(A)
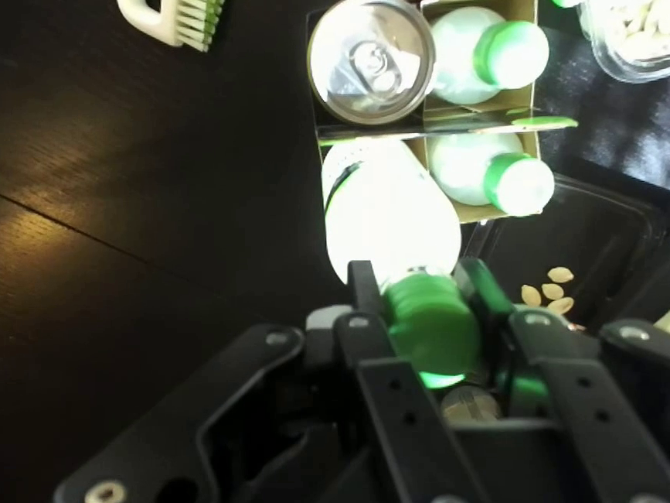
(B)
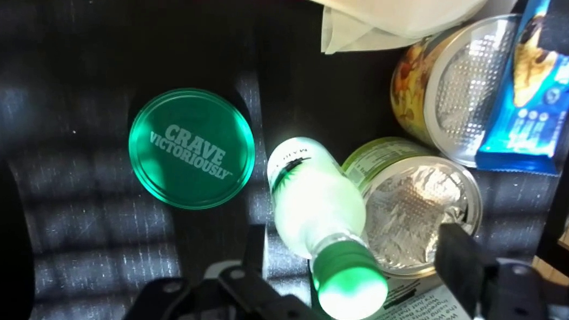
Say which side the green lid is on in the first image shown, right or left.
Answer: right
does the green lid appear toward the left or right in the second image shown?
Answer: left
